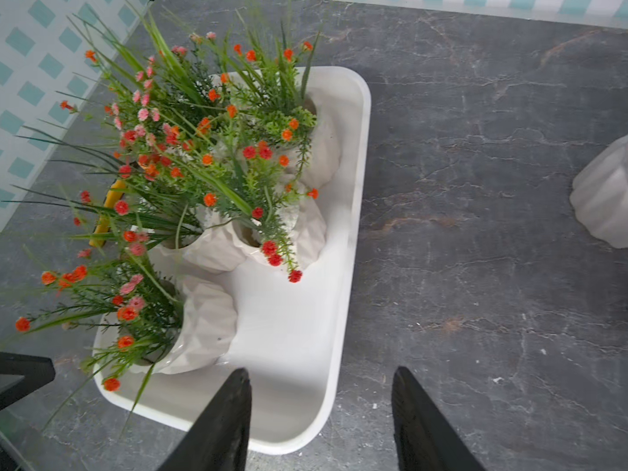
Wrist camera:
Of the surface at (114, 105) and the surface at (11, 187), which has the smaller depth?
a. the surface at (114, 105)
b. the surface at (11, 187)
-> a
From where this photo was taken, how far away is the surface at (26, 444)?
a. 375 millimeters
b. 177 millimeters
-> a
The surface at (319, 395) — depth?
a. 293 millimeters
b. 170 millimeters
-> a
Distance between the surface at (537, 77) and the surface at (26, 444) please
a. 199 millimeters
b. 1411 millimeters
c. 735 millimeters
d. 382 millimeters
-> c
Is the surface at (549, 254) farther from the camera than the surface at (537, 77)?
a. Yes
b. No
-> b
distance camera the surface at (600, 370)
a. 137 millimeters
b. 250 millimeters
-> b
